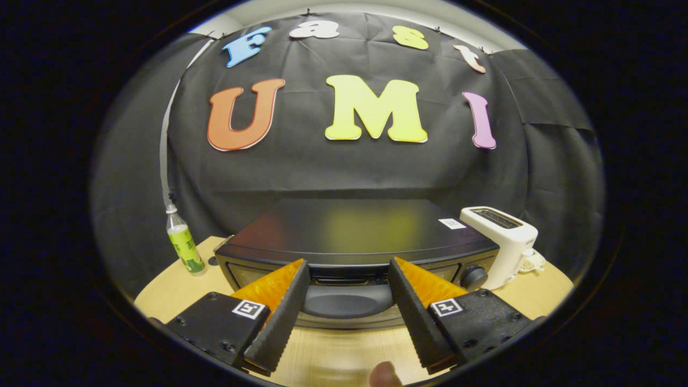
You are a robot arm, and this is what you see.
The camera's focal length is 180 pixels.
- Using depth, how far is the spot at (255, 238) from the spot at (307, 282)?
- Roughly 9 cm
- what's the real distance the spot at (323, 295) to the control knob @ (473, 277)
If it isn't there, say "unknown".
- Roughly 17 cm
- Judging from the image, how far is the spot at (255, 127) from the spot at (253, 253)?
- Roughly 51 cm
